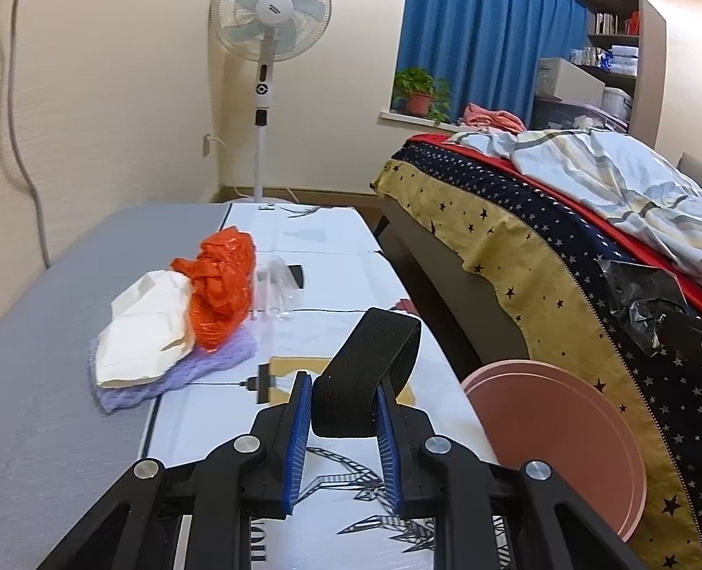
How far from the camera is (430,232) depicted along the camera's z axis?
0.837m

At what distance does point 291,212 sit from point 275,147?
1017 mm

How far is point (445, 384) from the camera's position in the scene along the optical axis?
0.257 metres

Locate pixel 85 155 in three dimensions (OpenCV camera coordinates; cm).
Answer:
(-41.5, -21.1, 37.4)

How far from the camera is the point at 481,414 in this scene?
0.346 meters

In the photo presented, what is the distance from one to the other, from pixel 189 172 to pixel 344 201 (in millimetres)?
811

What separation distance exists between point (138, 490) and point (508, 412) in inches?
15.87

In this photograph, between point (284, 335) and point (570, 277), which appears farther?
point (570, 277)

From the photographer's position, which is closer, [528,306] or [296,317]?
[296,317]

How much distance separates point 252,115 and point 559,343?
145.7cm

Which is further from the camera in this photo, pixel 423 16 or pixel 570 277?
pixel 423 16

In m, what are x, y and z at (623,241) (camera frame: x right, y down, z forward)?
(0.345, -0.060, 0.318)

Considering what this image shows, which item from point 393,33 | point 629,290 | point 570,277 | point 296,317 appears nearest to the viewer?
point 629,290

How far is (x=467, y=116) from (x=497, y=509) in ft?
7.091

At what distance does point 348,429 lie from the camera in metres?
0.111

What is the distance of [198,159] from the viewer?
3.490 feet

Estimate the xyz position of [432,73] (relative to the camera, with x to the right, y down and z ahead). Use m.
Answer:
(0.542, -1.407, 1.850)

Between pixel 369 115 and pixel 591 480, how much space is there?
1.564m

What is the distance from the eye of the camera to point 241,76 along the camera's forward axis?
1.223 m

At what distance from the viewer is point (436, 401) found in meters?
0.240

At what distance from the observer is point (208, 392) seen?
8.72 inches

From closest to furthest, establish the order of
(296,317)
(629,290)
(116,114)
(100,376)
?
(629,290) → (100,376) → (296,317) → (116,114)

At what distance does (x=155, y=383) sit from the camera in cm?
20.6
